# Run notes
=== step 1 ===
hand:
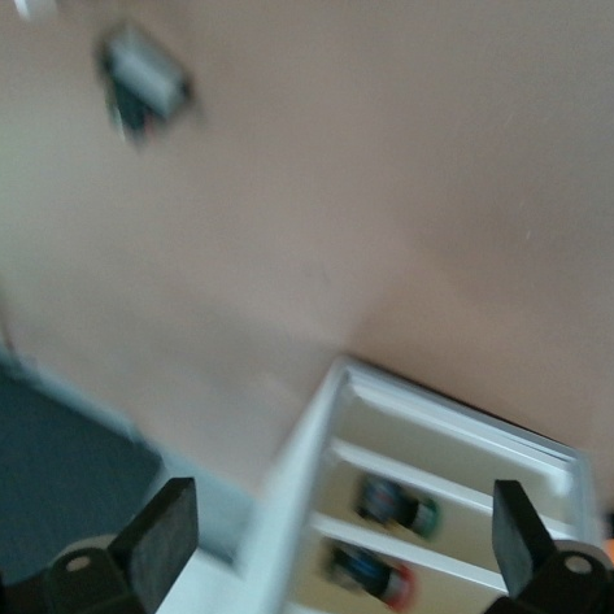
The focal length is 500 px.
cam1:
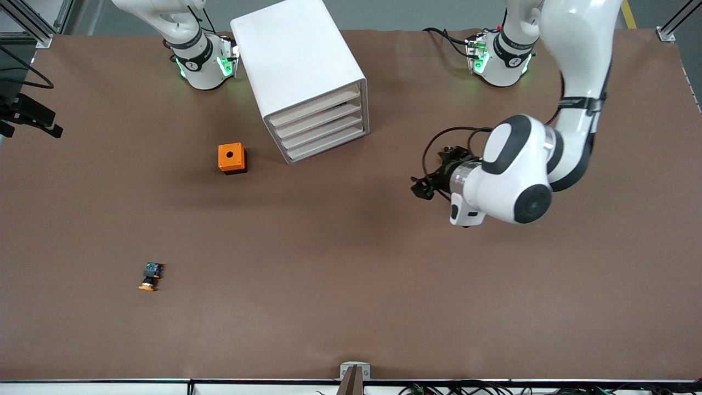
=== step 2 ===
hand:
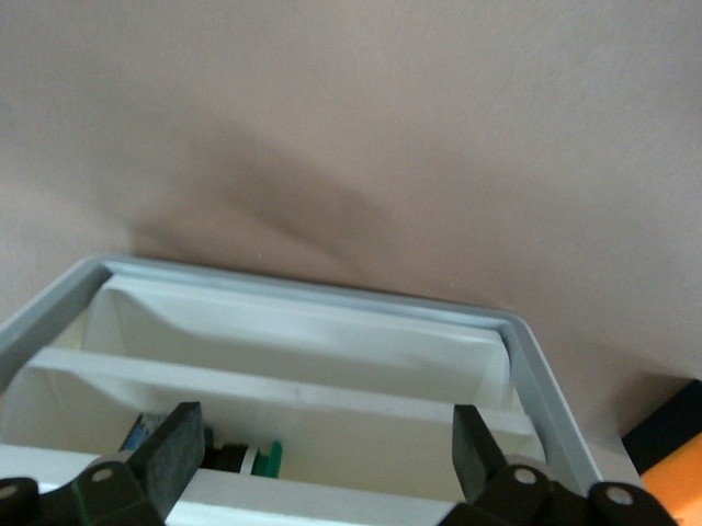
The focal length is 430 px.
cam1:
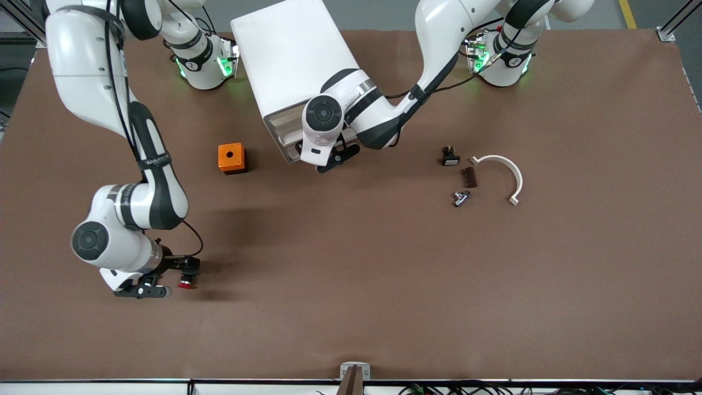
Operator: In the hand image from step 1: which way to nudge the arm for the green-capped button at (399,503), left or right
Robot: From what I can see, right.
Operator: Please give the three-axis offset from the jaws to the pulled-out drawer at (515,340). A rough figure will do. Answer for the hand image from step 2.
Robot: I'd say 110 millimeters to the right, 9 millimeters up and 98 millimeters forward.
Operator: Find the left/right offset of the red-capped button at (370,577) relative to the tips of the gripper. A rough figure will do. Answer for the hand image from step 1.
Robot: Looks like 5 millimeters to the right.
